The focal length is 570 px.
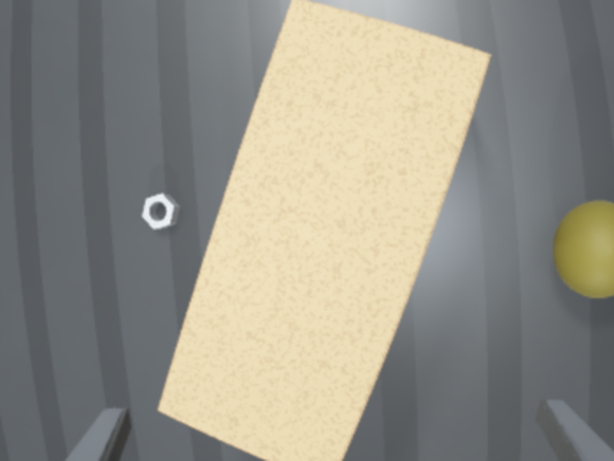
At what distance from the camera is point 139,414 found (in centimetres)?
30.2

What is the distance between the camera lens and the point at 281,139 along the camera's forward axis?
185 mm

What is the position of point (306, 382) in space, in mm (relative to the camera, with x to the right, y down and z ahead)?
(0, 51, 185)

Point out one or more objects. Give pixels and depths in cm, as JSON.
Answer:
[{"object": "box", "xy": [321, 234], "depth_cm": 18.3}, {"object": "nut", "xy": [153, 216], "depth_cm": 29.1}, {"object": "ball", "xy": [599, 249], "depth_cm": 21.2}]

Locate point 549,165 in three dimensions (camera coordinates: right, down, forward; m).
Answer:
(0.116, -0.031, 0.254)

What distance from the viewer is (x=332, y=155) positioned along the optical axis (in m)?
0.181

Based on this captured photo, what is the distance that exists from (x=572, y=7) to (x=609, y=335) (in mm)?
162

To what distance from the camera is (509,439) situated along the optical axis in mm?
261

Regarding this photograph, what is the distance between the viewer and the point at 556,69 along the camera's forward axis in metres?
0.251

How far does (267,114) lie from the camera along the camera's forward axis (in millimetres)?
185

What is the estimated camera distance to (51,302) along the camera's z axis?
0.311 metres

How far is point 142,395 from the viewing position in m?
0.301
